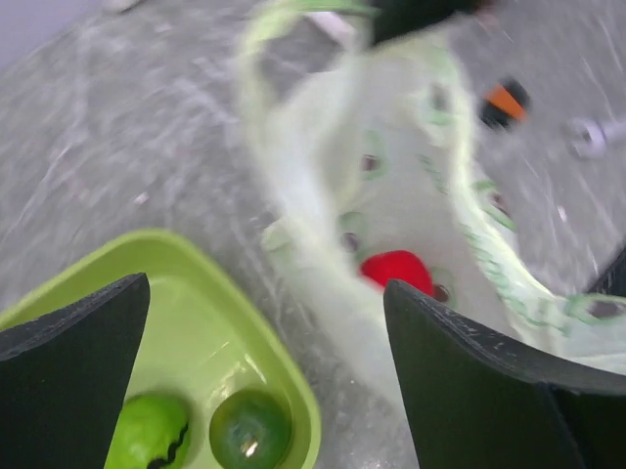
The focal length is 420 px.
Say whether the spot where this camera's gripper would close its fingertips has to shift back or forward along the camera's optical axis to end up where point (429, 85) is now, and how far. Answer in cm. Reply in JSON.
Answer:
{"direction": "forward", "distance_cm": 16.8}

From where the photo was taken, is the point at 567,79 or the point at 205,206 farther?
the point at 567,79

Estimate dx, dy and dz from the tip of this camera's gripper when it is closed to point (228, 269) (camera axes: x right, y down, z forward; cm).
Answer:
(-7.9, 2.1, 32.2)

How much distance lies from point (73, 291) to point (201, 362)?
0.15 m

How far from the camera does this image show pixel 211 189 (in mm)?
498

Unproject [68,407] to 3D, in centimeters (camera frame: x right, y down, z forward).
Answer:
(-5.6, 4.0, 9.2)

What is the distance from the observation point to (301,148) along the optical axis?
0.25 m

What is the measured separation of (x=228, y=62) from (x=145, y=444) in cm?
46.0

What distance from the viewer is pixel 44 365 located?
0.08 metres

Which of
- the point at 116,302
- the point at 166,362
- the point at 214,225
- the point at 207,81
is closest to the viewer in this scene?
the point at 116,302

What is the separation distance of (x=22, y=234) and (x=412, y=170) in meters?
0.44

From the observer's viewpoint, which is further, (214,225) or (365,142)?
(214,225)

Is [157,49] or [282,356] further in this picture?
[157,49]

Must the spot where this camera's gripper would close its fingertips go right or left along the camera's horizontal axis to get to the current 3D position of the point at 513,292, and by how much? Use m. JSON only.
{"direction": "right", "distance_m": 0.143}

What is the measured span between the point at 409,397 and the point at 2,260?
50.3cm

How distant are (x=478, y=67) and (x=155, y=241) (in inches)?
18.73

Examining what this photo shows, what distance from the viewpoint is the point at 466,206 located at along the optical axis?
0.978 ft

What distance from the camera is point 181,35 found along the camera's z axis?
1.847ft

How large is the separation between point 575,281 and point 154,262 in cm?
47.1

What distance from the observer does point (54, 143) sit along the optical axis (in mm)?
500

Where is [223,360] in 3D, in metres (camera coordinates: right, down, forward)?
(-0.094, 0.132, 0.437)

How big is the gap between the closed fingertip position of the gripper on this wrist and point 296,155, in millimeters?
118

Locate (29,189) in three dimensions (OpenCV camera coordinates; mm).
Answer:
(-340, -55, 480)

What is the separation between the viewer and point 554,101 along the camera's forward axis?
573 millimetres

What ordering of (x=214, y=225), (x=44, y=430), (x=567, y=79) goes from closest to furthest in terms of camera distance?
(x=44, y=430) → (x=214, y=225) → (x=567, y=79)

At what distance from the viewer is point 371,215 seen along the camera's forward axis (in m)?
0.47

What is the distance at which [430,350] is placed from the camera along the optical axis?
106 mm
